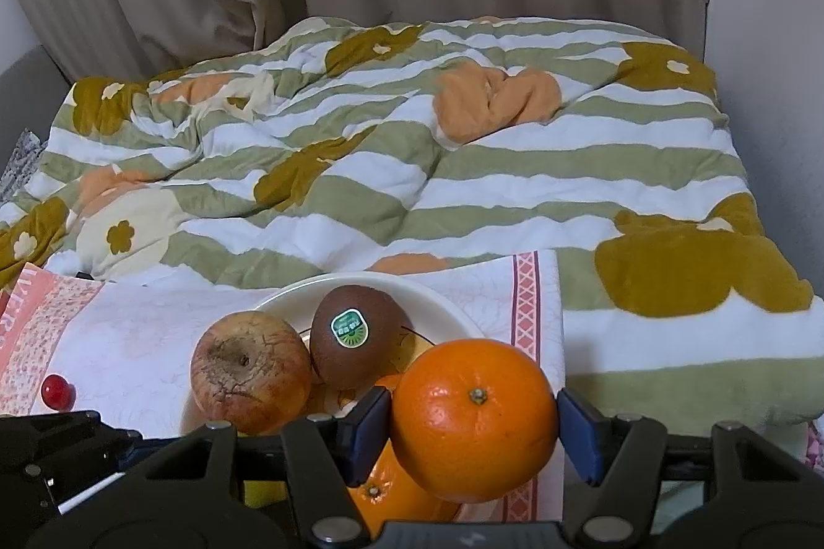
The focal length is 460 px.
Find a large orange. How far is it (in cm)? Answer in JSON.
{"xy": [473, 421], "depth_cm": 11.9}
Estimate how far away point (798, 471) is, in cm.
6.2
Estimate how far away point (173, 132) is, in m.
0.838
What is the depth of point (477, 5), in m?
1.105
